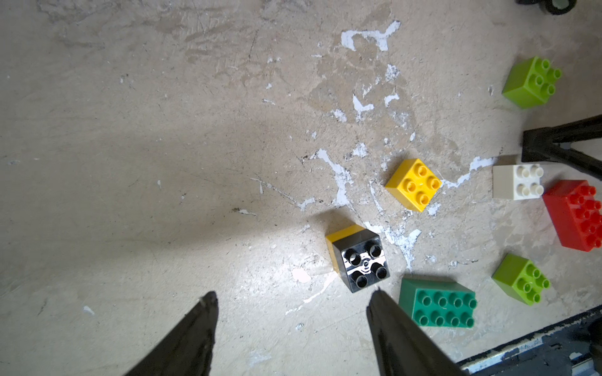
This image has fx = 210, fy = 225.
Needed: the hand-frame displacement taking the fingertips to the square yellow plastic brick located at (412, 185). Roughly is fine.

right 10 centimetres / up 1 centimetre / forward 10 centimetres

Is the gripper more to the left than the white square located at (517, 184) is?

yes

